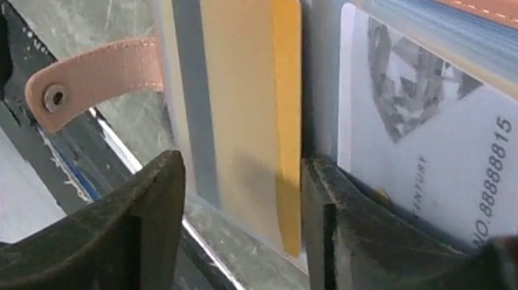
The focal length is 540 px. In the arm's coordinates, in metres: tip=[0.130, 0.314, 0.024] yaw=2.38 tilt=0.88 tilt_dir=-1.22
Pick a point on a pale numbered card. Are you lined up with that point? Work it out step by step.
Pale numbered card: pixel (432, 143)
Where the gripper would land if it went straight down: (263, 152)
Gap right in the image ≈ 0.052 m
Gap up in the image ≈ 0.033 m
Image right, in the arm's axes = (cos(yaw), sin(yaw)) = (cos(2.38), sin(2.38)) = (-0.724, 0.690)
Image up, in the arm's axes = (-sin(yaw), cos(yaw)) = (-0.690, -0.724)
Move = gap right × image right + gap up × image up = 0.052 × (-0.724, 0.690) + 0.033 × (-0.690, -0.724) = (-0.060, 0.012) m
Goal = tip + move = (0.130, 0.314) + (-0.060, 0.012) = (0.070, 0.326) m
Distance to move = √((-0.060)² + 0.012²) = 0.061 m
Lined up (within 0.02 m)? 0.061 ≥ 0.02, so no
